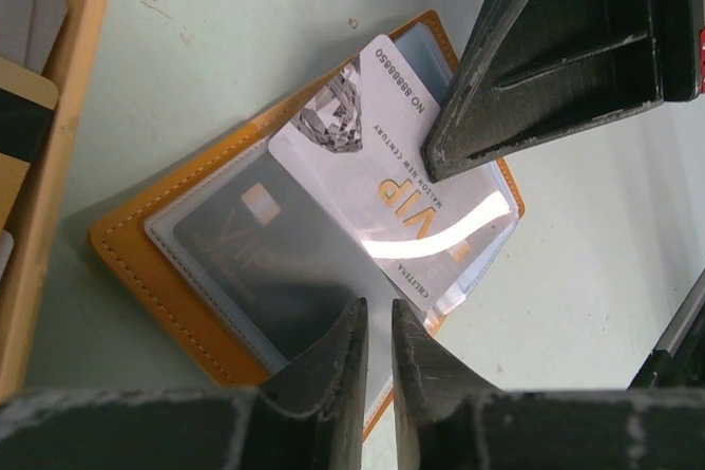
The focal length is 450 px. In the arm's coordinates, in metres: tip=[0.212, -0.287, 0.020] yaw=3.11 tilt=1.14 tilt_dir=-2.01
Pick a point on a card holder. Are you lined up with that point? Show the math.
Card holder: at (130, 235)
Spot straight below the gripper: (350, 309)
Error right in the image ≈ -0.072 m
Error up in the image ≈ 0.020 m
Image right, in the arm's axes = (cos(yaw), sin(yaw)) = (cos(3.11), sin(3.11)) = (-1.000, 0.032)
Image up, in the arm's axes = (-sin(yaw), cos(yaw)) = (-0.032, -1.000)
Move = error right * image right + error up * image up = -0.072 * (-1.000, 0.032) + 0.020 * (-0.032, -1.000) = (0.071, -0.022) m
Target = tip + move = (0.212, -0.287) + (0.071, -0.022) = (0.283, -0.309) m
Distance to move = sqrt(0.071^2 + (-0.022)^2) = 0.074 m
Lined up (within 0.02 m)? 0.074 >= 0.02, so no
